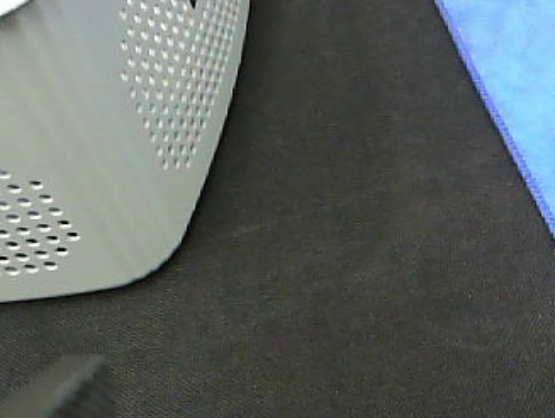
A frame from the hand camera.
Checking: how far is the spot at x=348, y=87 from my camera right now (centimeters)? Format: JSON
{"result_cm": 54.6}
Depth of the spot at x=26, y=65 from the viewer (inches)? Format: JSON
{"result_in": 13.7}
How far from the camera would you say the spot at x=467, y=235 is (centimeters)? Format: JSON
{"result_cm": 44.9}
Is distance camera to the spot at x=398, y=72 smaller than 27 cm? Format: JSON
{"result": false}
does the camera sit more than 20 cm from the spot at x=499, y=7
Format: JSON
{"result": true}
